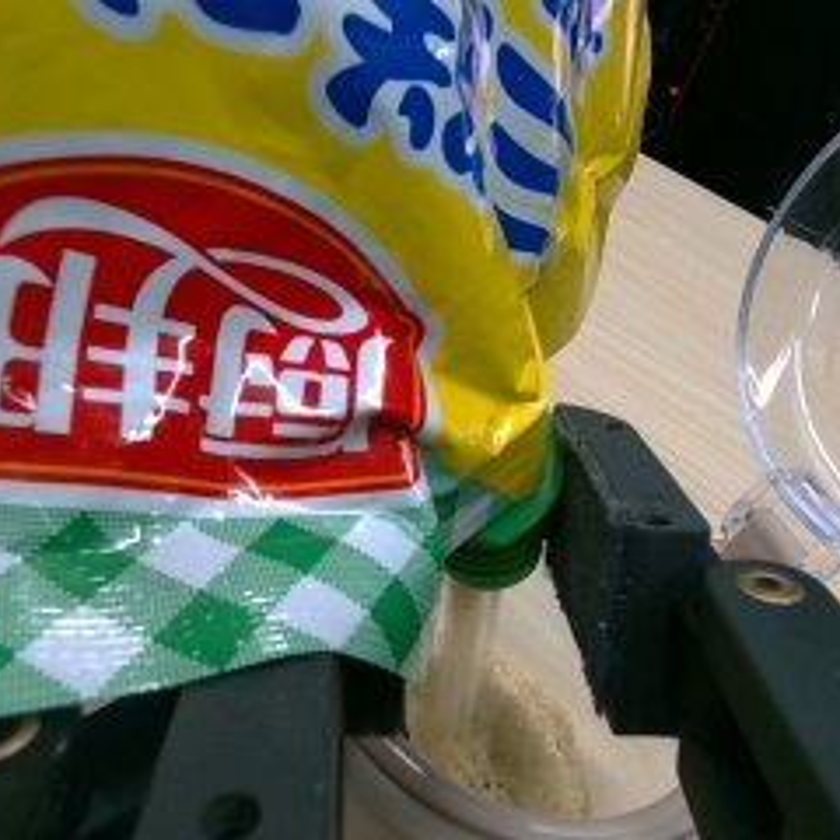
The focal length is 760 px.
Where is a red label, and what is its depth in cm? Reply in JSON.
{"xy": [155, 341], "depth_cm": 6.7}
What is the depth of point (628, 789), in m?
0.196
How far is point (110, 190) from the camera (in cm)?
6.3
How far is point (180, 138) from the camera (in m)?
0.064
